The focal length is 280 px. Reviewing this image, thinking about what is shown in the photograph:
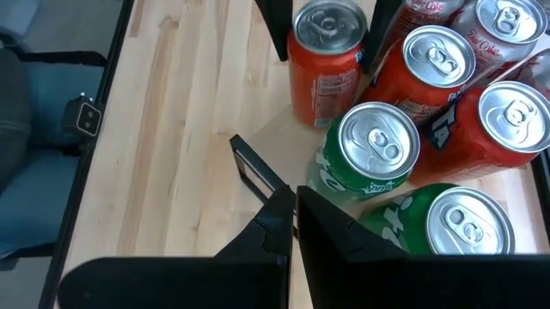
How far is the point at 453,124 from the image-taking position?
8.30 inches

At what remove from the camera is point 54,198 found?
0.564 metres

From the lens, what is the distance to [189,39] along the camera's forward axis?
20.56 inches

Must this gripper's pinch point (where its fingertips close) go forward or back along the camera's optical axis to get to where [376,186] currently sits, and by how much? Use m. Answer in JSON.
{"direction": "forward", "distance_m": 0.074}

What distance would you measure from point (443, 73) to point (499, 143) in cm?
6.1

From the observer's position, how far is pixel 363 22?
202 millimetres

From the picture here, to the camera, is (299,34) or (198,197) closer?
(299,34)

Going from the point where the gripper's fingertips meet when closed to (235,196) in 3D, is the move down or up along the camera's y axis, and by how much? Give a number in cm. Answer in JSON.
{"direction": "down", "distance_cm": 5.2}

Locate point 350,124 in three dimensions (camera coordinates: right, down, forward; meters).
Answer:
(0.052, -0.019, 0.190)

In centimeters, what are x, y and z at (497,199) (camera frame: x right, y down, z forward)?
(35.7, 7.6, 44.3)

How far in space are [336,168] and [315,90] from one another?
0.237 feet

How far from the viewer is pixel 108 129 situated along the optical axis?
1.528 ft

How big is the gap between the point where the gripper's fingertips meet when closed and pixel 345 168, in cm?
8.3

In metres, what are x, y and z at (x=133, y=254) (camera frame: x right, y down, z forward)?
(-0.206, 0.151, 0.410)

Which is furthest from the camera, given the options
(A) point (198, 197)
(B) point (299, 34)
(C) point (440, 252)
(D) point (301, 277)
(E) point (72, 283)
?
(A) point (198, 197)

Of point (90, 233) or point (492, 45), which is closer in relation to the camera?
point (492, 45)

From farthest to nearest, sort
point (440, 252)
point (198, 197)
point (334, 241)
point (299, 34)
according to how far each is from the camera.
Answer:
1. point (198, 197)
2. point (299, 34)
3. point (440, 252)
4. point (334, 241)

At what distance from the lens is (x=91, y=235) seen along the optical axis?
0.416 metres

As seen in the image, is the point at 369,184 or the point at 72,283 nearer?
the point at 72,283

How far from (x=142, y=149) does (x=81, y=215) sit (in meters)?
0.132

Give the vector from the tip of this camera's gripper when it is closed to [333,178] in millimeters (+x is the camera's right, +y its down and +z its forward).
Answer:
(32, 0, 89)

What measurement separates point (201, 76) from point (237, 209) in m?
0.244

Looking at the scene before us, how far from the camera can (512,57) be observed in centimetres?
21.8

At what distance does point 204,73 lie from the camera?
0.501 m

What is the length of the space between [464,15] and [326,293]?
0.263 metres

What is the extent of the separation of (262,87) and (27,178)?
52.3 cm

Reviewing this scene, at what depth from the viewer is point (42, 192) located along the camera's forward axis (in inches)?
22.28
